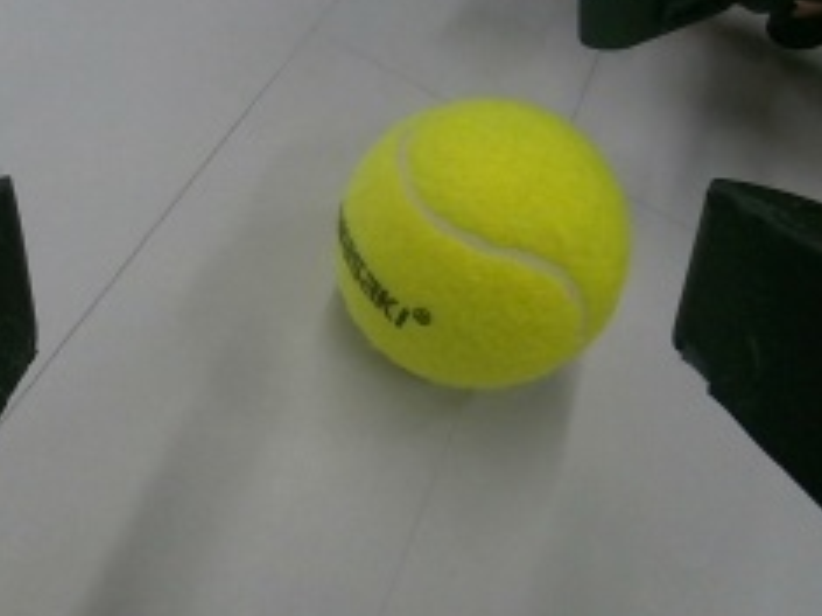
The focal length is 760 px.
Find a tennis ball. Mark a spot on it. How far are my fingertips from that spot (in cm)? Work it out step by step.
Where the fingertips would meet: at (341, 250), depth ≈ 10.8 cm
Tennis ball: at (484, 208), depth ≈ 14.6 cm
Ahead = object depth - fingertip depth = 14.6 - 10.8 = 3.8 cm
Right of the fingertips ≈ 2.9 cm
Down from the fingertips ≈ -1.0 cm
Straight-line distance = sqrt(ahead^2 + right^2 + down^2) = sqrt(3.8^2 + 2.9^2 + (-1.0)^2) = 4.9 cm
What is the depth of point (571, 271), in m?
0.15
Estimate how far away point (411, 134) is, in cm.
16.3
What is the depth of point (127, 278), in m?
0.19
